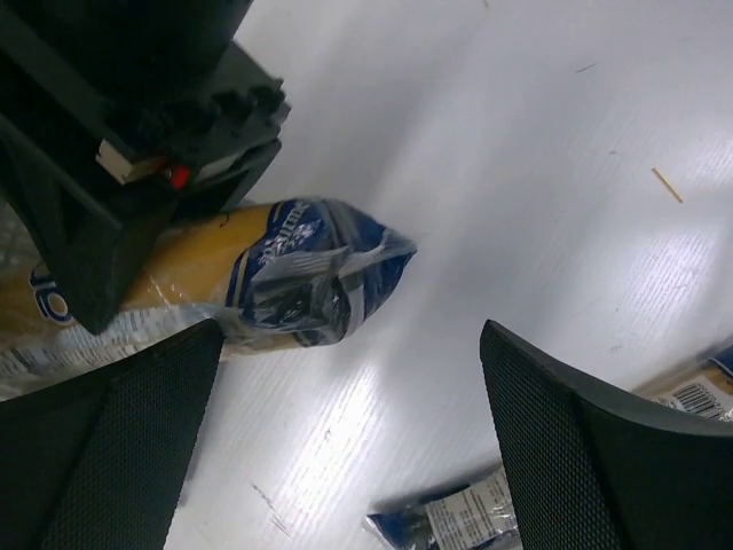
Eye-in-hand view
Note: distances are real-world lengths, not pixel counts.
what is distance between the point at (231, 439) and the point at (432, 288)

~7.6 in

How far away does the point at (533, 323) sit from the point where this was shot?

The camera is 13.0 in from the point at (533, 323).

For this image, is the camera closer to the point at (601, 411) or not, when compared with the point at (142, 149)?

Yes.

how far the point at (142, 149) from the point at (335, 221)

That's roughly 2.3 in.

